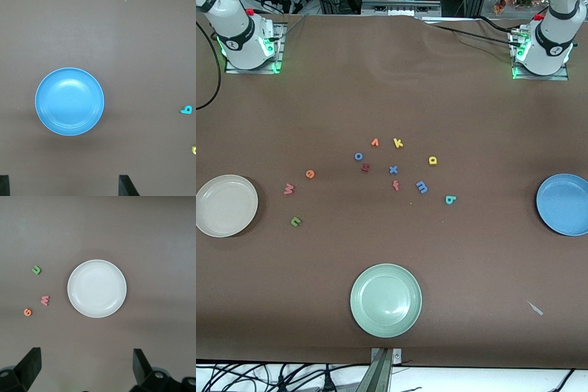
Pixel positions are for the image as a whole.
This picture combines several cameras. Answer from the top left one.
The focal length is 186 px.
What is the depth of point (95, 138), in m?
0.578
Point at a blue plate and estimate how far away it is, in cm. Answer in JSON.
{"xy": [69, 101], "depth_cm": 55.0}
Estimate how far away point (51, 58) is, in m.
0.531
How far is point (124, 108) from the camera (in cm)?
56.2
